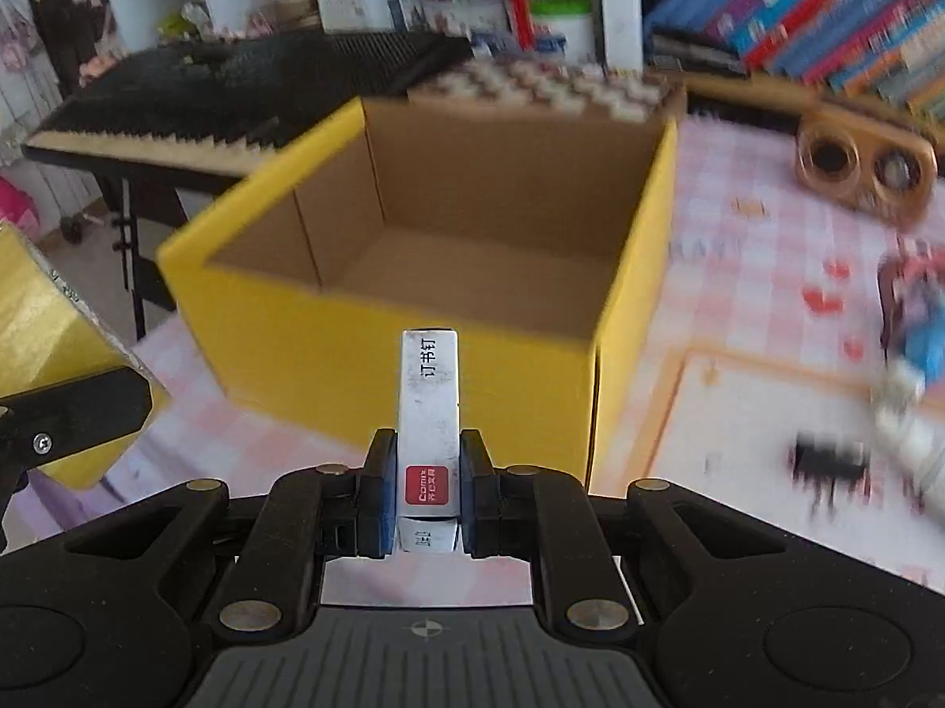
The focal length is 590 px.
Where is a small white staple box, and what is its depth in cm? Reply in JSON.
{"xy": [430, 403], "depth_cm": 13.6}
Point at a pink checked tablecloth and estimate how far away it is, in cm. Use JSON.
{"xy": [762, 285], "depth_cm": 38.5}
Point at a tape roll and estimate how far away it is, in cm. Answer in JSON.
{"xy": [18, 332], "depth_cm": 13.3}
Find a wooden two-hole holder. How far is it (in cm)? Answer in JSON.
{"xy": [865, 166], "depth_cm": 40.1}
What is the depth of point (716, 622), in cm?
5.1
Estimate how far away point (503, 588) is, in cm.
25.6
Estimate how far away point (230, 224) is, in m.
0.35
